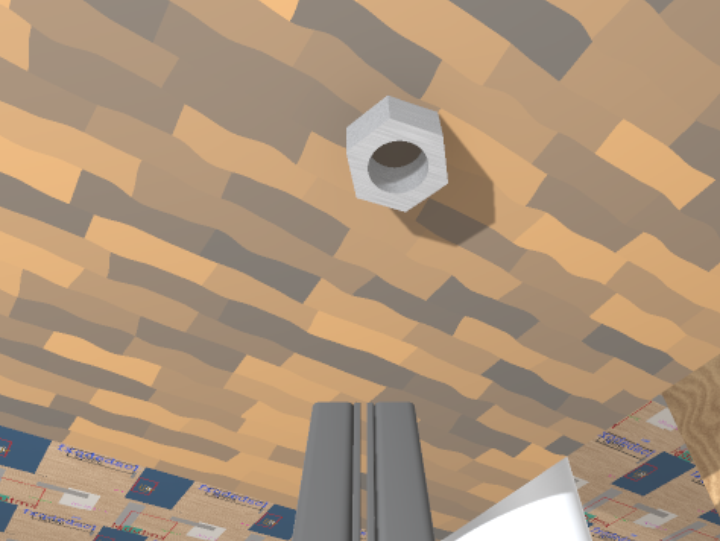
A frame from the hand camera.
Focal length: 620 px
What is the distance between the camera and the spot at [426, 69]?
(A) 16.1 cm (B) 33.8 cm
A
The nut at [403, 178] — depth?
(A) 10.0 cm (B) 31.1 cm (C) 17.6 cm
C
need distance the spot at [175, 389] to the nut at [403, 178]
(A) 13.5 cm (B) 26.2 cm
A
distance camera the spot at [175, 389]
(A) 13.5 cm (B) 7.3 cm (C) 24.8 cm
C
